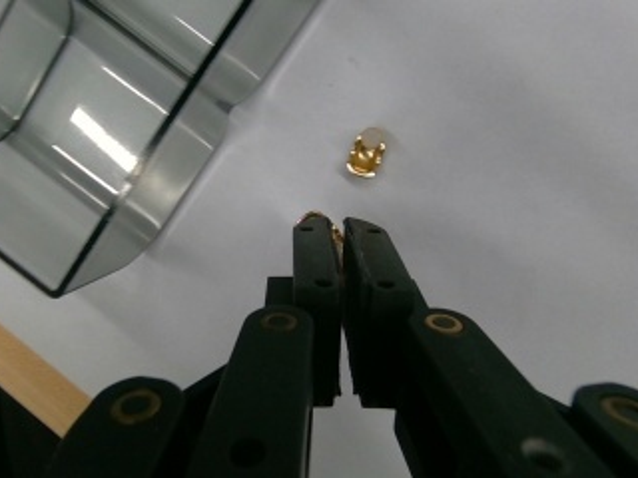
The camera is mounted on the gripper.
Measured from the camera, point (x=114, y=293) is 0.147 m away.
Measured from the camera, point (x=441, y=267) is 0.139 m away.
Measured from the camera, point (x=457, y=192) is 0.135 m away.
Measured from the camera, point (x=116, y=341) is 0.150 m away.
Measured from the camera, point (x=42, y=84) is 0.137 m away.
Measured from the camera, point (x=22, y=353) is 0.173 m away.
